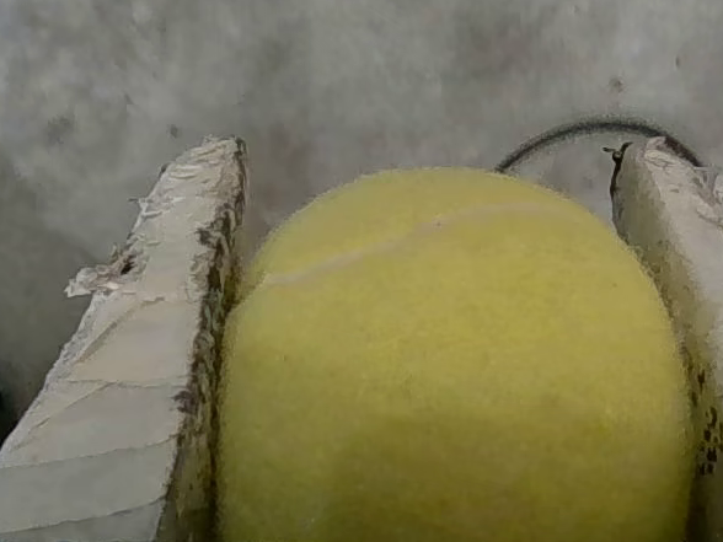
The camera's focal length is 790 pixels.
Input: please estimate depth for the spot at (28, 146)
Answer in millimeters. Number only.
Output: 544
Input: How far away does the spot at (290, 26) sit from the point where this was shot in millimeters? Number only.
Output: 519
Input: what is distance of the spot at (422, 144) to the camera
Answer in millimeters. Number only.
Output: 528
